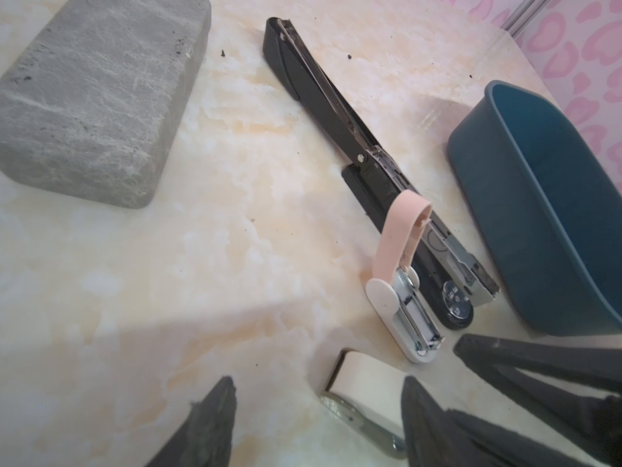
Someone wants to drag the black stapler @ (328, 104) to the grey speckled block @ (88, 95). Do they drag it right or left in the picture?
left
If the goal is clearance from the blue tray @ (564, 207), is the correct sideways move for the gripper right or left?
left
Down or up in the picture: which way must the grey speckled block @ (88, 95) go to end up at the blue tray @ (564, 207)?
down
Is the black stapler @ (328, 104) closer to the camera than the grey speckled block @ (88, 95)? Answer closer if so, farther if not.
farther
Which way, closer to the camera or farther from it, must the grey speckled block @ (88, 95) be carried to arrive at the blue tray @ (564, 207)?
farther
On screen, must the black stapler @ (328, 104) move down or up to reach the blue tray @ (564, 207)?
down
